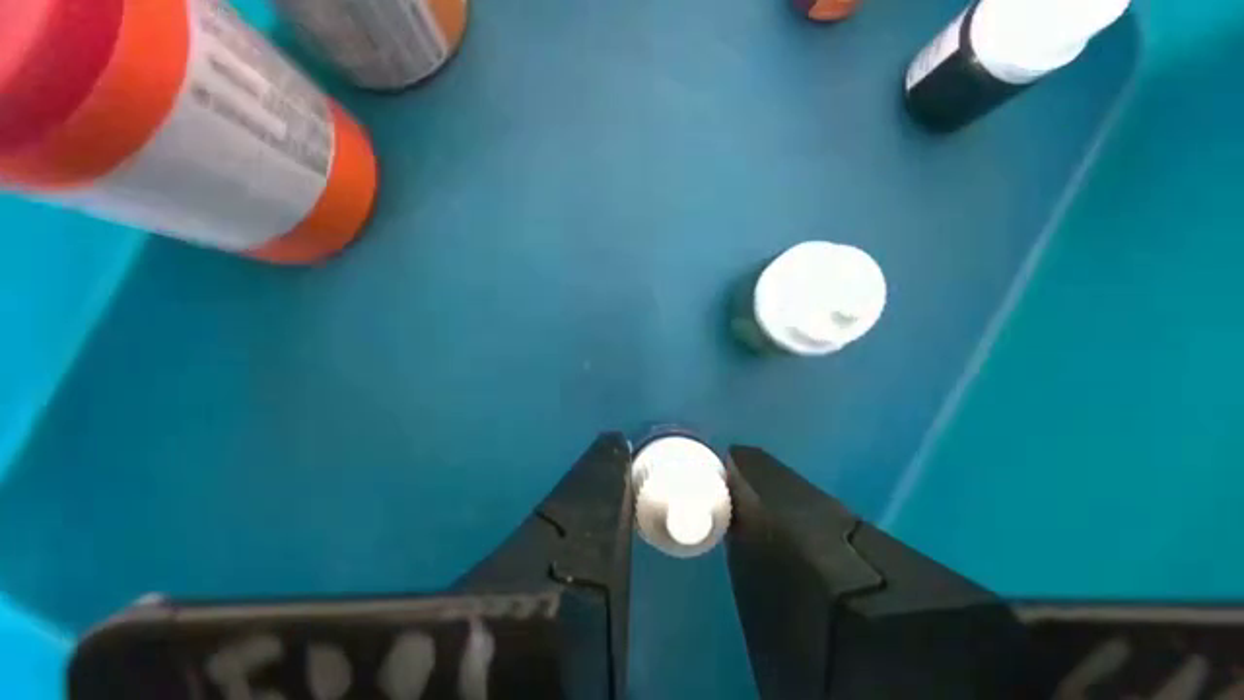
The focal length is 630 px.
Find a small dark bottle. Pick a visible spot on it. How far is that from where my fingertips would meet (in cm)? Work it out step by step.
Where the fingertips would meet: at (685, 466), depth ≈ 11.0 cm
Small dark bottle: at (679, 494), depth ≈ 8.7 cm
Ahead = object depth - fingertip depth = 8.7 - 11.0 = -2.3 cm
Right of the fingertips ≈ -0.3 cm
Down from the fingertips ≈ 0.0 cm
Total distance = √(ahead² + right² + down²) = √((-2.3)² + (-0.3)² + 0.0²) = 2.3 cm
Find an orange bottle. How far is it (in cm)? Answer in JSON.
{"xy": [214, 127], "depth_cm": 7.8}
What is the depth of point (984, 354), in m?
0.136
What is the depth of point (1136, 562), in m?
0.087
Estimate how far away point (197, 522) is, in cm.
13.0
